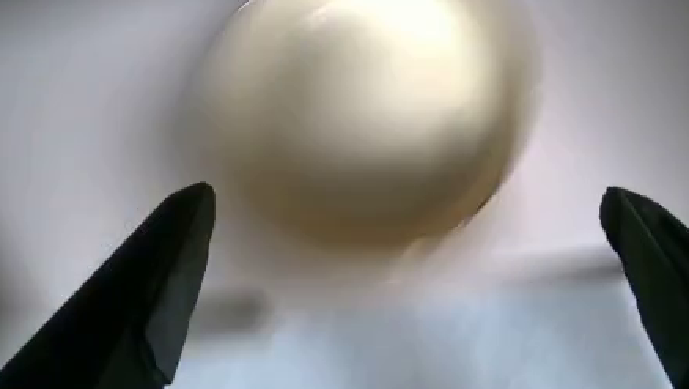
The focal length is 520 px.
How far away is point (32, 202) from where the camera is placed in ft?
0.935

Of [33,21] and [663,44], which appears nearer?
[663,44]

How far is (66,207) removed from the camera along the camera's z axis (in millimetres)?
280

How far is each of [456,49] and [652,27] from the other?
8.5 cm

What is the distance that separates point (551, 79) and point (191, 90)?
0.590ft

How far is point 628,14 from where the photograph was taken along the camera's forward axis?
0.731ft

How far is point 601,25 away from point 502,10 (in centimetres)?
4.5

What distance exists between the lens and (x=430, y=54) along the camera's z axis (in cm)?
24.6

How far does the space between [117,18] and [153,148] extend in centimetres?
8.0

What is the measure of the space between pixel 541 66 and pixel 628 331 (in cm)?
43.1

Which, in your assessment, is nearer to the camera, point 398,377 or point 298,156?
point 298,156

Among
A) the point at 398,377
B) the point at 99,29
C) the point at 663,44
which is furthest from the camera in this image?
the point at 398,377

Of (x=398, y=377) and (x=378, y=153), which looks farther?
(x=398, y=377)

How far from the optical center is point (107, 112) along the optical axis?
0.285 meters

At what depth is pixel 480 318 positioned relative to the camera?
0.586 m

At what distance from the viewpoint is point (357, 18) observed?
0.258 meters

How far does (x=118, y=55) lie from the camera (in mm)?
290

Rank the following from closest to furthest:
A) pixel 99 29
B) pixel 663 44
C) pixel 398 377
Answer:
pixel 663 44, pixel 99 29, pixel 398 377

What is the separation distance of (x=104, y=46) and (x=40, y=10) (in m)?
0.044

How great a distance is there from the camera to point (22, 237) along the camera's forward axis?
285 mm

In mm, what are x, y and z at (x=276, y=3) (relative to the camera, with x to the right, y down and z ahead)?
(-35, -98, 271)

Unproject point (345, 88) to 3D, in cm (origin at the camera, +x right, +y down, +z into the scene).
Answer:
(0.1, -5.1, 25.5)

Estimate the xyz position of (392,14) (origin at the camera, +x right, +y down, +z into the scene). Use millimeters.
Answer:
(24, -88, 254)
